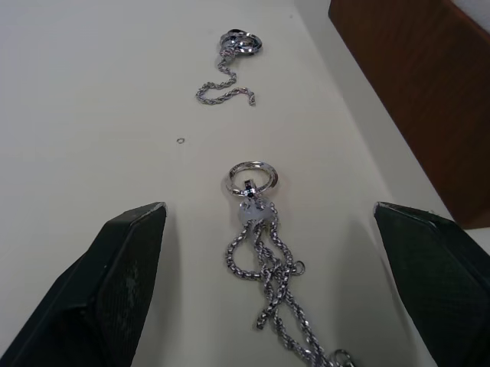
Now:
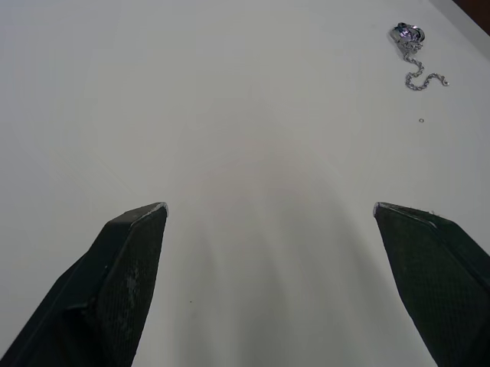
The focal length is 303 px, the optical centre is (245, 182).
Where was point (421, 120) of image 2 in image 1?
[184, 141]
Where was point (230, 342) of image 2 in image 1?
out of view
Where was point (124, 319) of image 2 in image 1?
on the gripper
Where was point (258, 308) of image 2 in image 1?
out of view
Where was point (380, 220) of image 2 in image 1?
on the gripper
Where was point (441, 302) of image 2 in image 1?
on the gripper
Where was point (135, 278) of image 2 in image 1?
on the gripper
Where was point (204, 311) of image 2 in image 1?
out of view
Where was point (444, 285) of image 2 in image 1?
on the gripper
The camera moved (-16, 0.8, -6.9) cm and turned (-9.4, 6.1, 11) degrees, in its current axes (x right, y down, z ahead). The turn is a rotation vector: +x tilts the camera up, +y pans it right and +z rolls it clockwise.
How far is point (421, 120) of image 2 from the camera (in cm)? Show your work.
In image 1: (184, 141)
Lens distortion: small
Corrected for the turn = (184, 141) rotated by (9.4, -6.1, -11) degrees = (135, 104)
Parallax in x = 135 - 421 = -286 px
Pixels from centre = 135 - 245 = -110 px
Depth = (focal length · move right - pixels from centre · move ahead) / parallax = (303 · (-16) - (-110) · (-6.9)) / (-286) = (-4848 - 759) / (-286) = -5607 / (-286) = 19.6 cm
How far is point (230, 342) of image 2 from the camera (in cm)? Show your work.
In image 1: out of view, so can't triangulate
Depth by eye ≈ 13.3 cm
